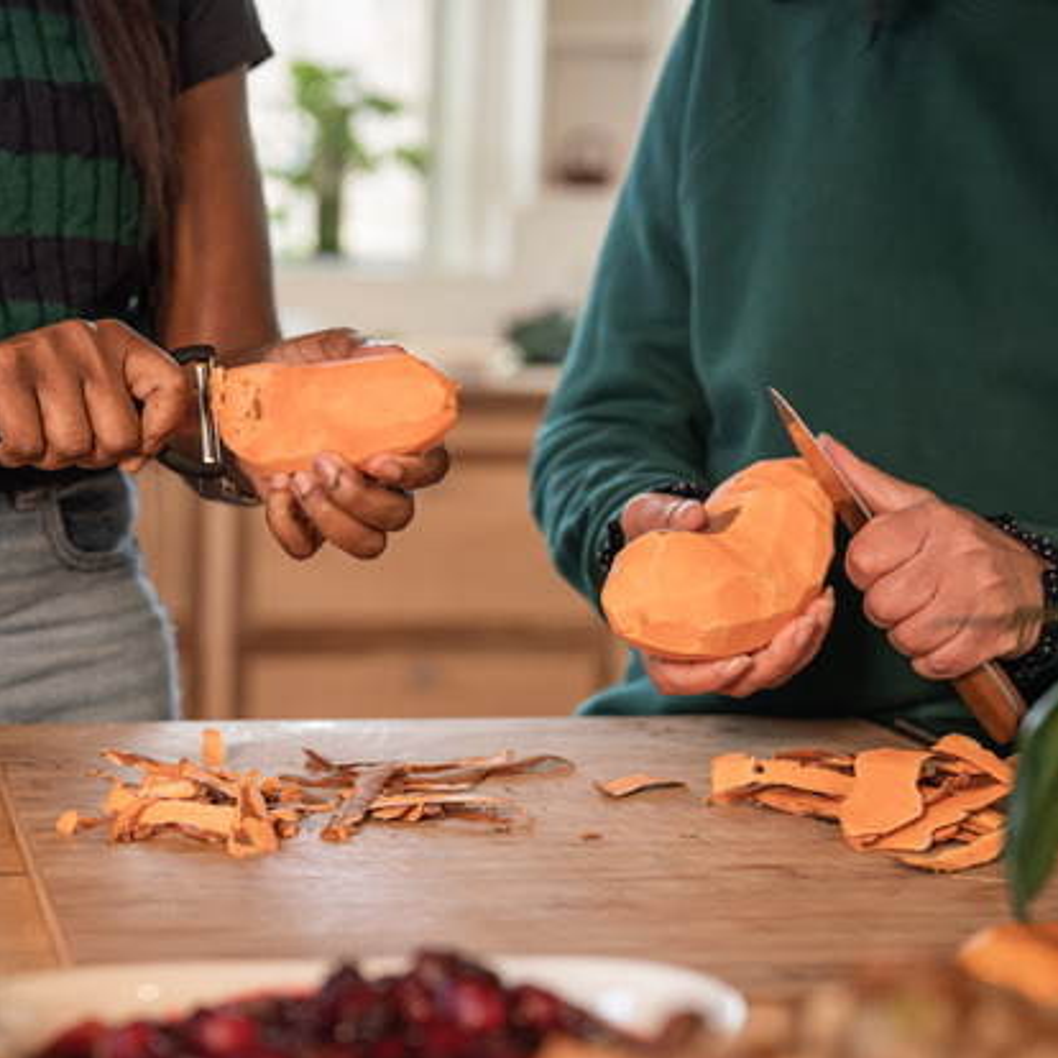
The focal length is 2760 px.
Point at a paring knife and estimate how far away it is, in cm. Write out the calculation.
Pixel: (854, 517)
Edge pixels: (767, 392), (1015, 737)
Size in the image = √((1015 − 767)² + (737 − 392)²) = 425 px
Real size ≈ 20.7 cm
Depth = focal length × real size ÷ size in the image = 2760 × 20.7 ÷ 425 = 134.4 cm
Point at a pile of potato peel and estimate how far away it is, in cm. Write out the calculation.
Pixel: (292, 796)
Edge pixels: (57, 821), (568, 765)
Size in the image = √((568 − 57)² + (821 − 765)²) = 514 px
Real size ≈ 23.9 cm
Depth = focal length × real size ÷ size in the image = 2760 × 23.9 ÷ 514 = 128.3 cm
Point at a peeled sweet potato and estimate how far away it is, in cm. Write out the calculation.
Pixel: (333, 410)
Edge pixels: (215, 420), (456, 399)
Size in the image = √((456 − 215)² + (420 − 399)²) = 242 px
Real size ≈ 11.7 cm
Depth = focal length × real size ÷ size in the image = 2760 × 11.7 ÷ 242 = 133.4 cm
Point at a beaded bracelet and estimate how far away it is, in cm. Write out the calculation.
Pixel: (1051, 596)
Edge pixels: (1033, 532), (1041, 670)
Size in the image = √((1041 − 1033)² + (670 − 532)²) = 138 px
Real size ≈ 6.9 cm
Depth = focal length × real size ÷ size in the image = 2760 × 6.9 ÷ 138 = 138.0 cm
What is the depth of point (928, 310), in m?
1.496
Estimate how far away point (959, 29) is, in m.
1.528
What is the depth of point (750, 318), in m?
1.524
